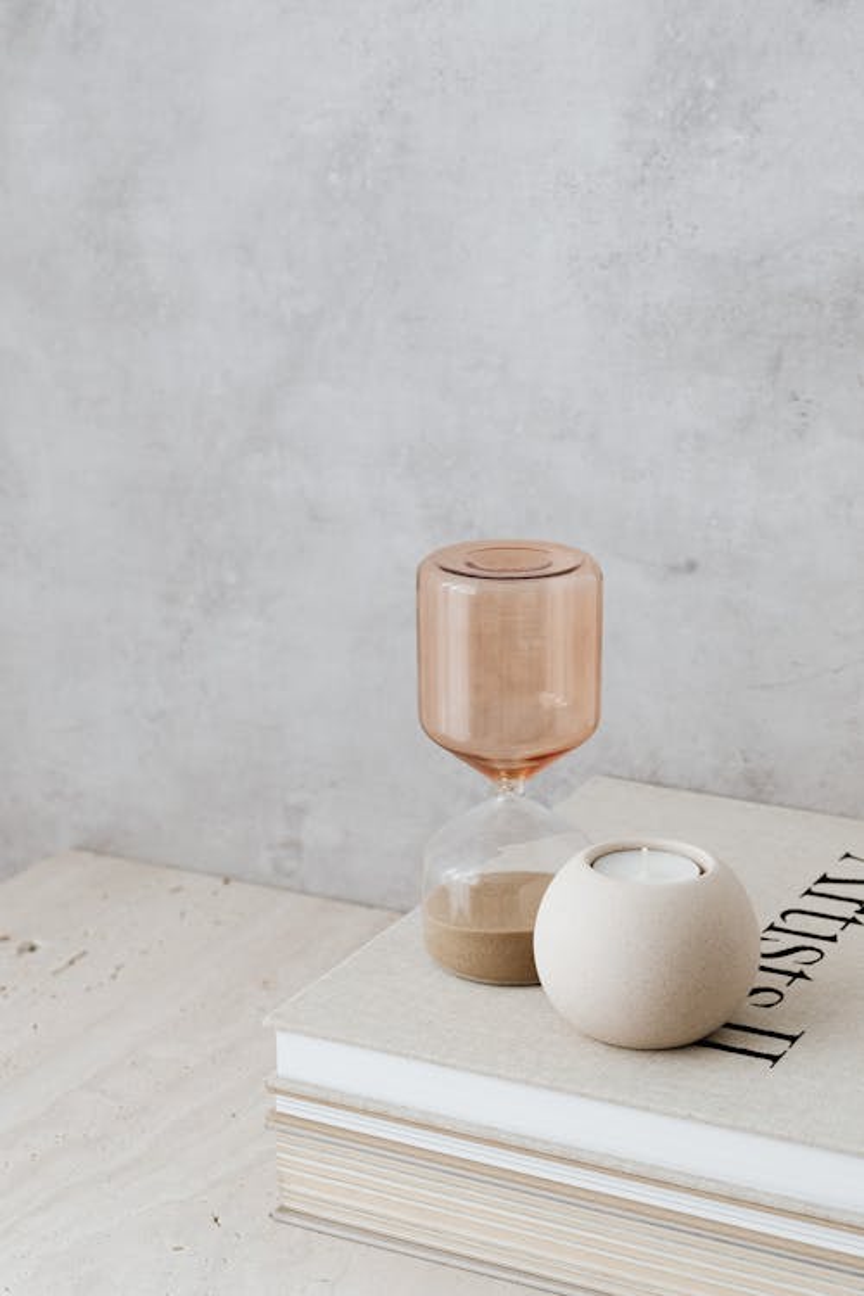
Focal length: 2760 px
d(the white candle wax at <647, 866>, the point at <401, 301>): 13.5 inches
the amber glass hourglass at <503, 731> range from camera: 40.0 inches
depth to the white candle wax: 38.1 inches
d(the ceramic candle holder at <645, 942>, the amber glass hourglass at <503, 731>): 4.5 inches
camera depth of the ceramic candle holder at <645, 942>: 36.9 inches
